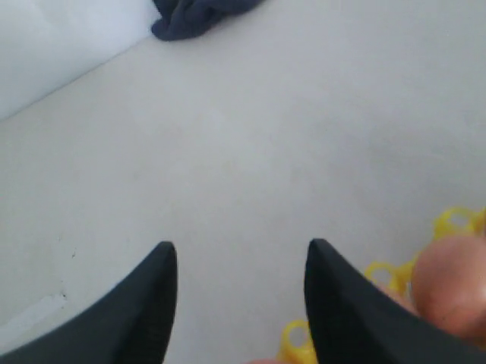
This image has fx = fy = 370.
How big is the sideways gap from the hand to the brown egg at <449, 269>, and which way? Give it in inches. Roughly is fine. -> right 3
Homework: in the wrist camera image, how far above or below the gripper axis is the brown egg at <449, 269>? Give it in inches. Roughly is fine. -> down 1
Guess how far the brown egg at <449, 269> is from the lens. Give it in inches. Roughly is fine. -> 6
